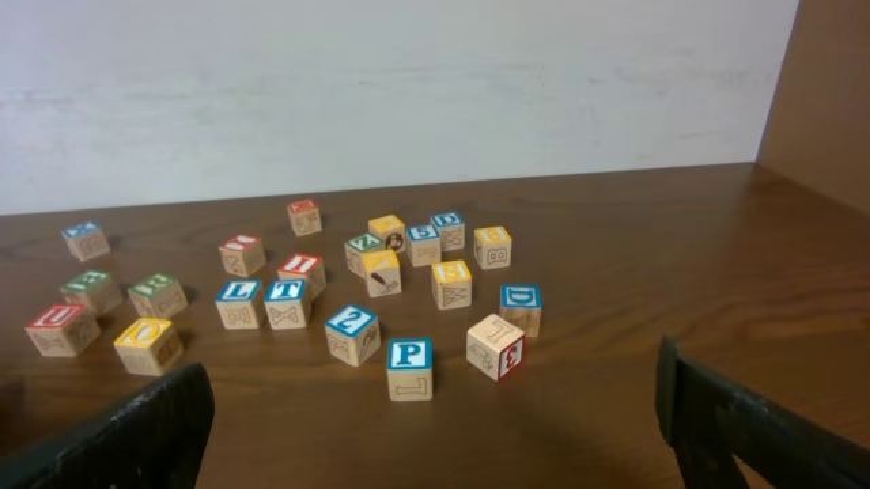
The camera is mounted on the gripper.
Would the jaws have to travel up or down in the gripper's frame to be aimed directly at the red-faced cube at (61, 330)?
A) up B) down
B)
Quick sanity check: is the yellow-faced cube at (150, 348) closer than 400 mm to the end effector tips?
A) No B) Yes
B)
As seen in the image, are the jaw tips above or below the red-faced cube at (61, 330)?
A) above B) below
B)
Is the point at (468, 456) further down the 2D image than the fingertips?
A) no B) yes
B)
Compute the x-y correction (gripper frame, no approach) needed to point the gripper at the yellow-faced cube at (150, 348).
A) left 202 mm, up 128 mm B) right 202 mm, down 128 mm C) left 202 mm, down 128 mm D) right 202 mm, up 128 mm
C)
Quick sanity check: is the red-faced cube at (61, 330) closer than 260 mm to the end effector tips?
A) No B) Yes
A)
